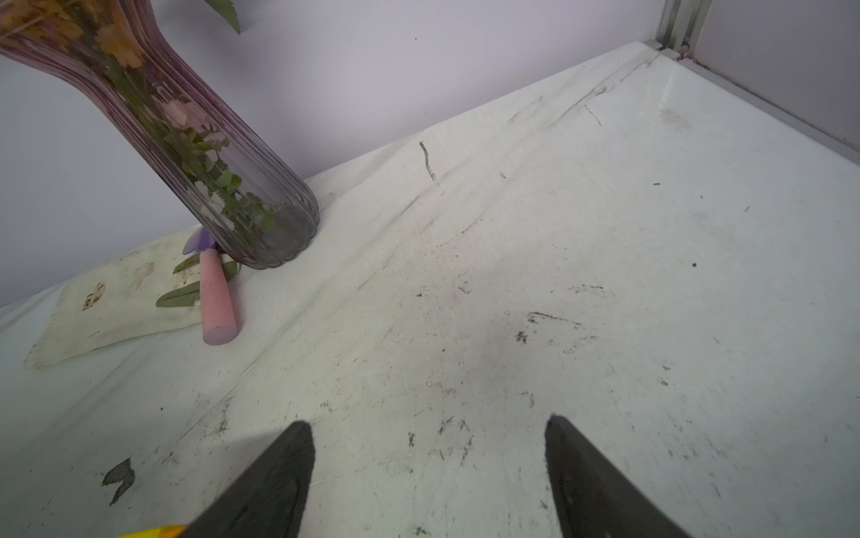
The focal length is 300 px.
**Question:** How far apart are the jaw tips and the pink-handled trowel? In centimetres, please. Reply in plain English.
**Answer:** The pink-handled trowel lies roughly 26.2 centimetres from the fingertips.

